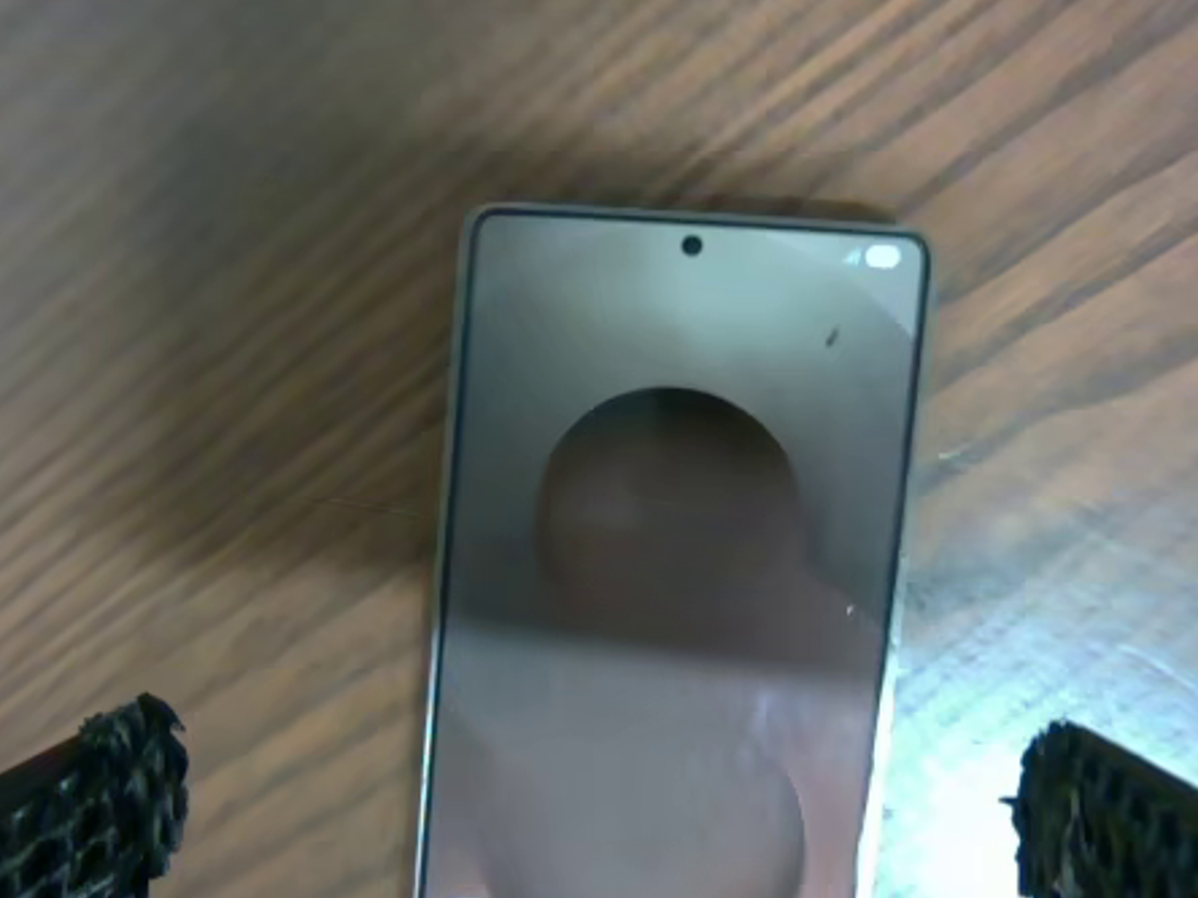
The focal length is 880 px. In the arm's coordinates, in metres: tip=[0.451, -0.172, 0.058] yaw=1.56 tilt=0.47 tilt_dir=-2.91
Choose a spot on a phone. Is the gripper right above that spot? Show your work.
Phone: pixel (686, 368)
Spot straight below the gripper: (634, 659)
Gap right in the picture ≈ 0.008 m
Gap up in the picture ≈ 0.050 m
Picture right, in the arm's axes = (cos(yaw), sin(yaw)) = (cos(1.56), sin(1.56)) = (0.011, 1.000)
Picture up, in the arm's axes = (-sin(yaw), cos(yaw)) = (-1.000, 0.011)
Move = gap right × picture right + gap up × picture up = 0.008 × (0.011, 1.000) + 0.050 × (-1.000, 0.011) = (-0.050, 0.009) m
New position = tip + move = (0.451, -0.172) + (-0.050, 0.009) = (0.401, -0.163) m
Length of the move = √((-0.050)² + 0.009²) = 0.051 m
Lined up (within 0.02 m)? 0.051 ≥ 0.02, so no
